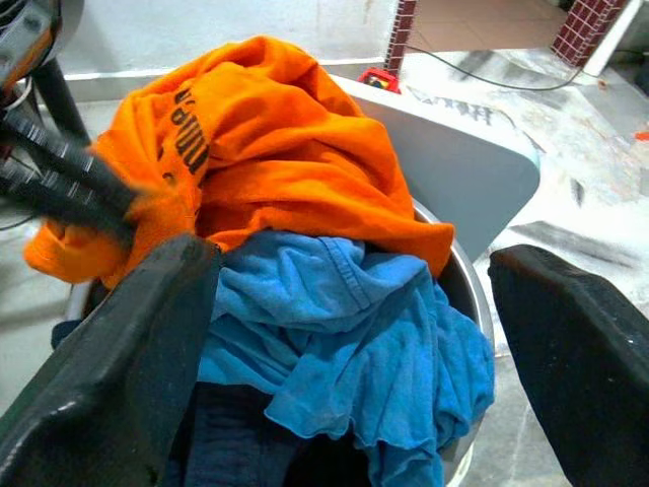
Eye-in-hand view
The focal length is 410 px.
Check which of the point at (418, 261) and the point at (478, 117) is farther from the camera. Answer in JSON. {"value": "point at (478, 117)"}
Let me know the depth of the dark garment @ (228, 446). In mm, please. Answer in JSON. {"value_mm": 235}
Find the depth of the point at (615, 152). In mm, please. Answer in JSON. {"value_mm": 1379}
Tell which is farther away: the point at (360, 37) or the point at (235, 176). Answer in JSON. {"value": "point at (360, 37)"}
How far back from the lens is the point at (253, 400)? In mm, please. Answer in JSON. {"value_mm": 248}
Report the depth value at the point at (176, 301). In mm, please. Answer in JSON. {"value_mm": 72}
